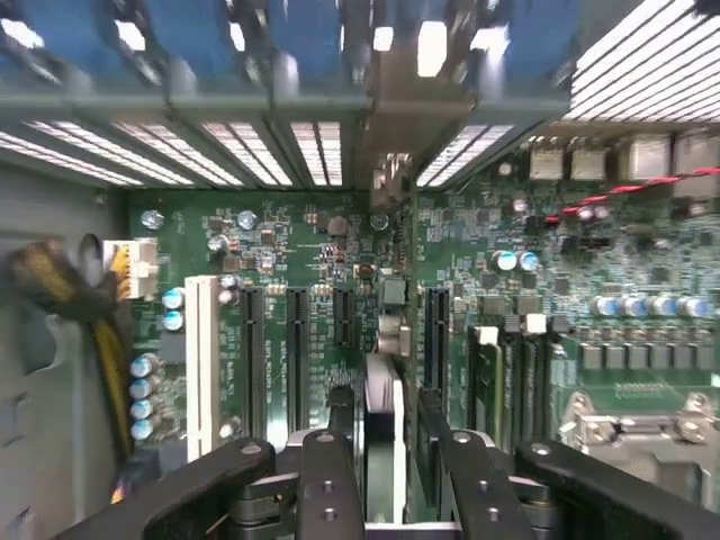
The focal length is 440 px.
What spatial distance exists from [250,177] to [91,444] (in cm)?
12.6

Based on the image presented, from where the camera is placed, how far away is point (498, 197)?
0.650 ft

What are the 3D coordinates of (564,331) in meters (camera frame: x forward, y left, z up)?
(0.190, -0.089, -0.024)

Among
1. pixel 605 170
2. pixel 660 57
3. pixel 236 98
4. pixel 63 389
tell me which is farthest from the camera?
pixel 605 170

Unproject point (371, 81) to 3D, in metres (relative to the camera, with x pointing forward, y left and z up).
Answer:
(0.087, -0.003, 0.038)

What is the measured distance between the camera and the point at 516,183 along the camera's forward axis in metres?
0.197

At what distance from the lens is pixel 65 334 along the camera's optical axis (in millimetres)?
153

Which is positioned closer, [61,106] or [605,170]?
[61,106]

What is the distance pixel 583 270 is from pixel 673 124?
2.65 inches

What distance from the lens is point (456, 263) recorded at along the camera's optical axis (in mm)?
198

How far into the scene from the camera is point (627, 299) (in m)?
0.199

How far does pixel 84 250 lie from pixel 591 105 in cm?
19.3

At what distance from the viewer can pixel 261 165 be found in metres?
0.146

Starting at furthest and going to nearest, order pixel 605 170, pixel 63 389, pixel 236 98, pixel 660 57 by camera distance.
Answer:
pixel 605 170 > pixel 63 389 > pixel 660 57 > pixel 236 98

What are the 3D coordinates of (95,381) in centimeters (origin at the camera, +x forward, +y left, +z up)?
(18.0, 10.8, -4.4)

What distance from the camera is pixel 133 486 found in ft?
0.585

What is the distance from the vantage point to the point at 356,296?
7.77 inches

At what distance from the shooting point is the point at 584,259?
20.0 cm

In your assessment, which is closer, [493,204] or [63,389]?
[63,389]

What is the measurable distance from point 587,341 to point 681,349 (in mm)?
43

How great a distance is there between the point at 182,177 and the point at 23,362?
0.082m

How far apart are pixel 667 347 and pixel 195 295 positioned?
0.210m

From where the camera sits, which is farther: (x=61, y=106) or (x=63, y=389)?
(x=63, y=389)
